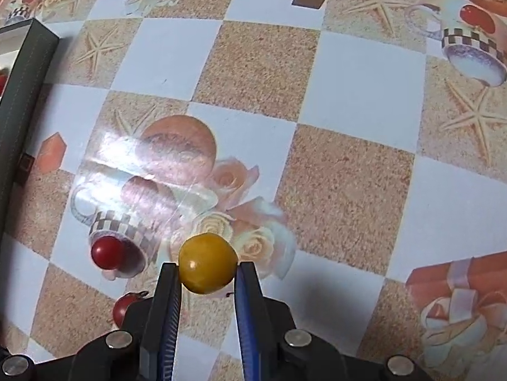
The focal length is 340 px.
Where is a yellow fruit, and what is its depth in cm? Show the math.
Pixel: (209, 261)
Edge pixels: (208, 232), (208, 293)
Span in pixels = 293 − 232 = 61 px
Physical span ≈ 2.2 cm
Depth = focal length × physical span ÷ span in pixels = 340 × 2.2 ÷ 61 = 12.3 cm
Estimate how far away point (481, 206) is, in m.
0.13
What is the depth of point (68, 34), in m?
0.27
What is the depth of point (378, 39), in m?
0.17
